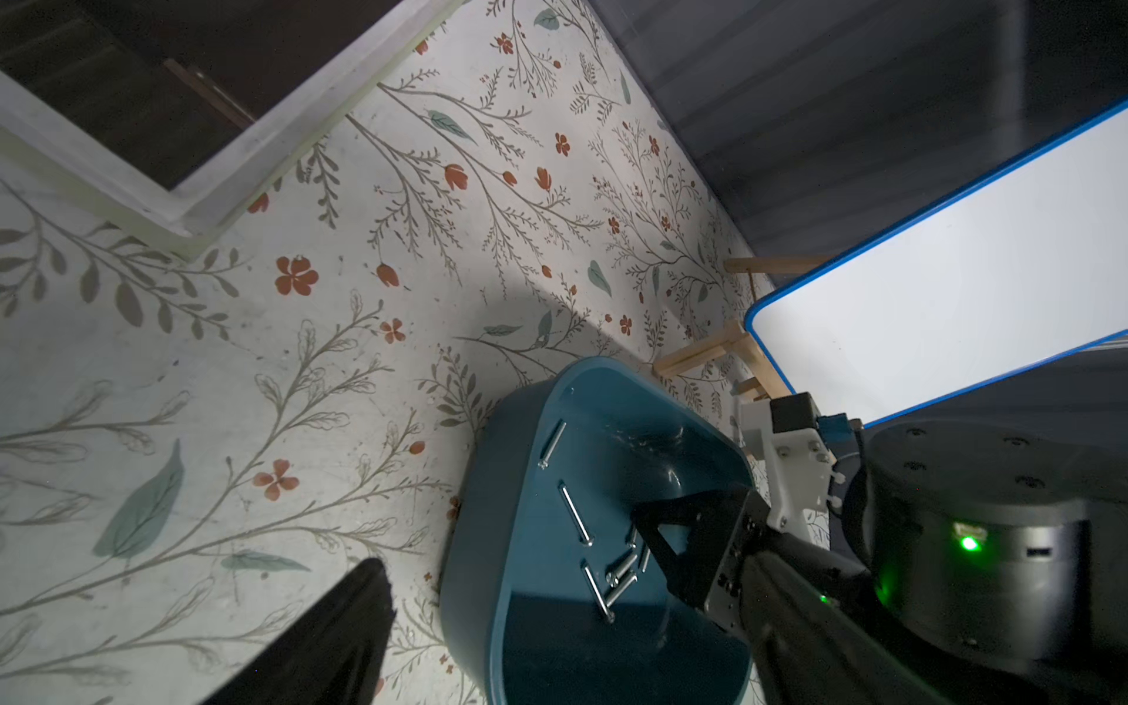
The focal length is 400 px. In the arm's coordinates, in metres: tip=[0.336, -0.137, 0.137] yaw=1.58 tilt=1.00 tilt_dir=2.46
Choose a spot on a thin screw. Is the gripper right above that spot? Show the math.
Thin screw: pixel (585, 537)
Going straight down, the gripper lands at: (377, 520)
Error right in the picture ≈ 0.131 m
Error up in the picture ≈ -0.022 m
Picture right, in the arm's axes = (cos(yaw), sin(yaw)) = (cos(1.58), sin(1.58)) = (-0.009, 1.000)
Picture up, in the arm's axes = (-sin(yaw), cos(yaw)) = (-1.000, -0.009)
Move = error right × picture right + error up × picture up = 0.131 × (-0.009, 1.000) + (-0.022) × (-1.000, -0.009) = (0.021, 0.131) m
New position = tip + move = (0.336, -0.137) + (0.021, 0.131) = (0.357, -0.006) m
Length of the move = √(0.021² + 0.131²) = 0.133 m
Lined up (within 0.02 m)? 0.133 ≥ 0.02, so no
